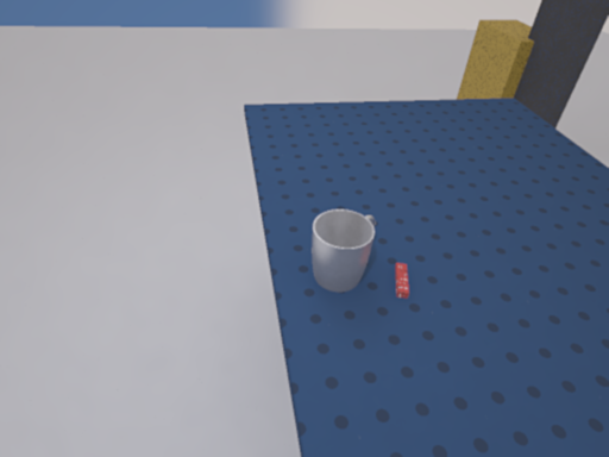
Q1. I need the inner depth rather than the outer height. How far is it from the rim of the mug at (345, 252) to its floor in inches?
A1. 3.6 inches

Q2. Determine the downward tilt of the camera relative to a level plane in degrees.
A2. 40°

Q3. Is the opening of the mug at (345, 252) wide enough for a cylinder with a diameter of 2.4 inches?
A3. Yes

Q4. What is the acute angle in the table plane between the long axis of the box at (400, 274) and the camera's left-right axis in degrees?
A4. 83°

